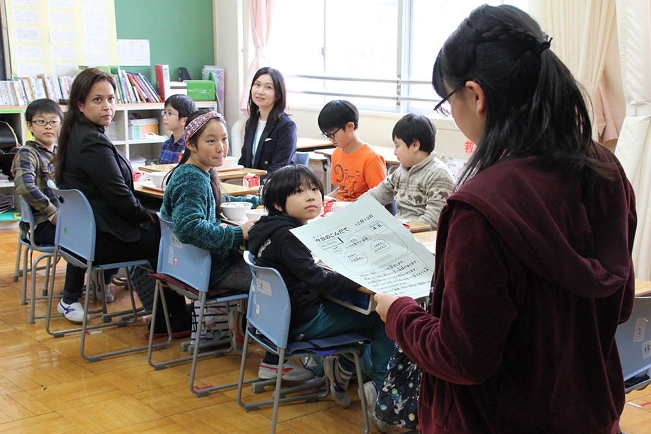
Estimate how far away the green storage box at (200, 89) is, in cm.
734.8
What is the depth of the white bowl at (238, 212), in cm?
307.8
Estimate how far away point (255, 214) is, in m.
2.975
